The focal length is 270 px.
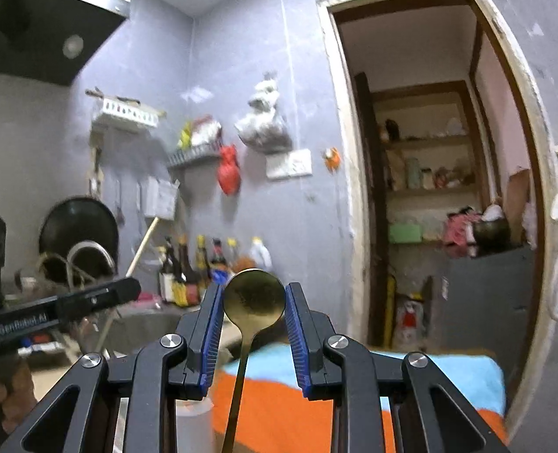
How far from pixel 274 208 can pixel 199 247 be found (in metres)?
0.358

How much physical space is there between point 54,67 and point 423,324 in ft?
7.515

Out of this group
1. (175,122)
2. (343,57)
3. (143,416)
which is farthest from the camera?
(175,122)

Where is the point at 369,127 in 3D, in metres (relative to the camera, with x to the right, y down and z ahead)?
(0.601, -0.635, 1.610)

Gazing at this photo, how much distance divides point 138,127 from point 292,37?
741mm

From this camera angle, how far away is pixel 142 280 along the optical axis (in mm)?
976

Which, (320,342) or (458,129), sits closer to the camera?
(320,342)

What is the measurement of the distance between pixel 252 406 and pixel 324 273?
0.584 m

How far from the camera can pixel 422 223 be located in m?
1.890

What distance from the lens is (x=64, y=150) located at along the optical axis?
690mm

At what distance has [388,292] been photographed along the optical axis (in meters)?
1.694

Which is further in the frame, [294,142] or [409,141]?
[409,141]

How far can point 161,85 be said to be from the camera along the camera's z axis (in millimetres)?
1072

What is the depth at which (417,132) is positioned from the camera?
189.8cm

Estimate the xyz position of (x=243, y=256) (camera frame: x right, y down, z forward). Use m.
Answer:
(-0.136, 0.115, 1.041)

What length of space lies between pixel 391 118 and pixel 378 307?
4.925 feet

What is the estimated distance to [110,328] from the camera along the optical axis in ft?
1.985

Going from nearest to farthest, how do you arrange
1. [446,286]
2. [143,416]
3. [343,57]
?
1. [143,416]
2. [343,57]
3. [446,286]

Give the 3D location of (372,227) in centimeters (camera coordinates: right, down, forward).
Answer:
(34.6, 0.3, 95.1)

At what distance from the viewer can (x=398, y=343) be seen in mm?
1599

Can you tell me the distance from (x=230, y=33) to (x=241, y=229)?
988 millimetres

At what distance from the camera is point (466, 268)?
945 mm

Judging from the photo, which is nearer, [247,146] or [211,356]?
[211,356]
